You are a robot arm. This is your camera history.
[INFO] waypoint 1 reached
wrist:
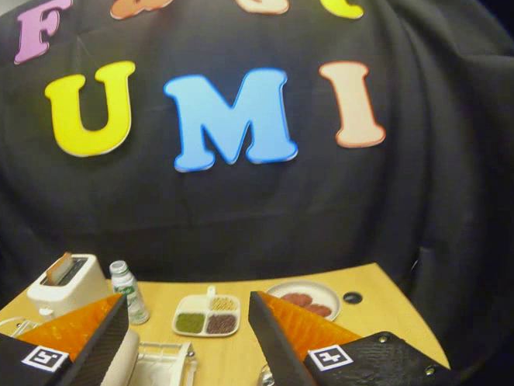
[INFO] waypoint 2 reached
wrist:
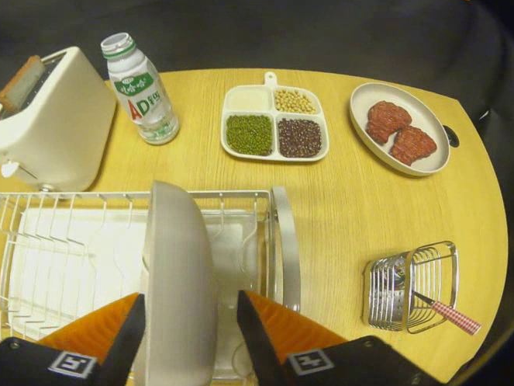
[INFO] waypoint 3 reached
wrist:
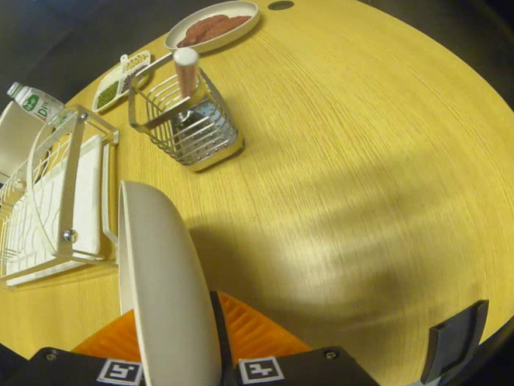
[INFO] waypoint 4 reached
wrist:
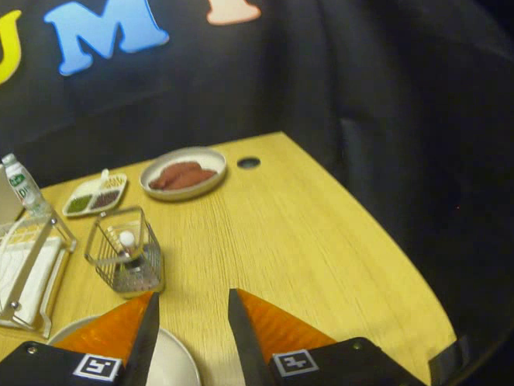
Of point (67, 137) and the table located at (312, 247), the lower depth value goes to the table located at (312, 247).
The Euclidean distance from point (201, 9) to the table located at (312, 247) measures 700 mm.
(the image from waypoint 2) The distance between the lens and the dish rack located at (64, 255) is 256 mm.
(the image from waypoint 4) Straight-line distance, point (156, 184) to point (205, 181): 103 mm.
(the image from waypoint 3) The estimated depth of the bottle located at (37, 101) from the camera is 333 mm.
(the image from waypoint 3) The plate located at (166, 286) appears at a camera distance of 81 mm.
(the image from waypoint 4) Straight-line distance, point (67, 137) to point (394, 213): 987 mm.
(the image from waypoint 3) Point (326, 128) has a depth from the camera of 225 mm.
